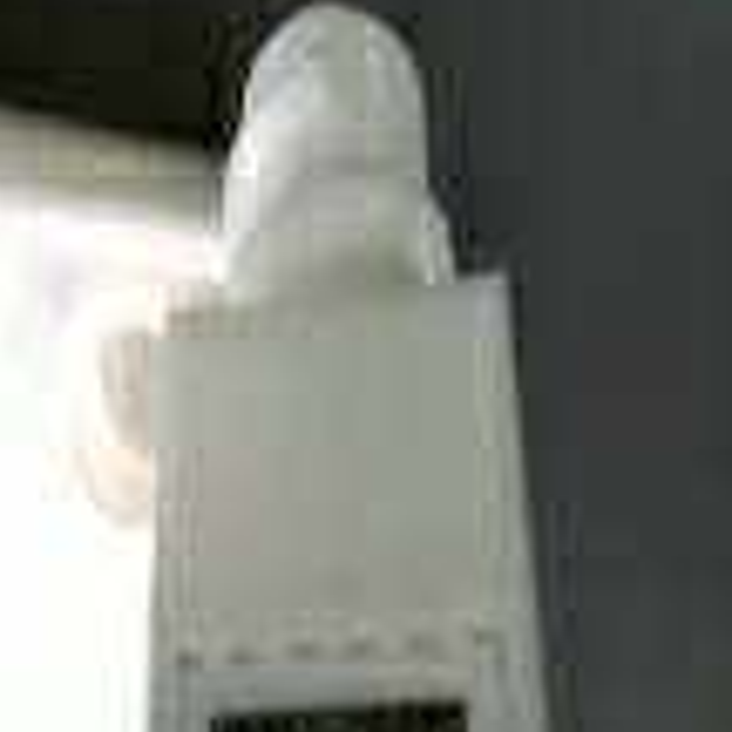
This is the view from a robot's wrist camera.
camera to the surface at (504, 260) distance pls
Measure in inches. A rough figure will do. Close to 9 inches.
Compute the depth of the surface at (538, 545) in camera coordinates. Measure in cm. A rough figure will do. 24 centimetres.
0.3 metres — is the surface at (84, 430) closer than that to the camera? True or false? True
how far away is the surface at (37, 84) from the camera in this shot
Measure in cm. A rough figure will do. 22 centimetres or so.
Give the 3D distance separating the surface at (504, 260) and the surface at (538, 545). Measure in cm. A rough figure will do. Around 4 centimetres.
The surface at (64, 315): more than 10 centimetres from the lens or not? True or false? True
